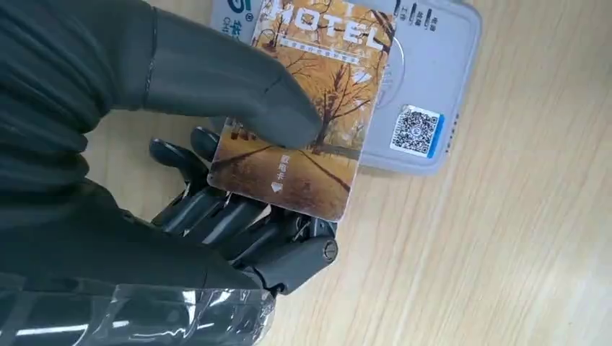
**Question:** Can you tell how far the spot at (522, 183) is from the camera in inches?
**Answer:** 7.7

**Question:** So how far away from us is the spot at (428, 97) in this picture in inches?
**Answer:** 5.7

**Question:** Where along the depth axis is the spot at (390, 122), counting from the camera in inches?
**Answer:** 5.7

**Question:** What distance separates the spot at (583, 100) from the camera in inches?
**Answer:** 7.5

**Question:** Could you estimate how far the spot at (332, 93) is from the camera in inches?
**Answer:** 4.6

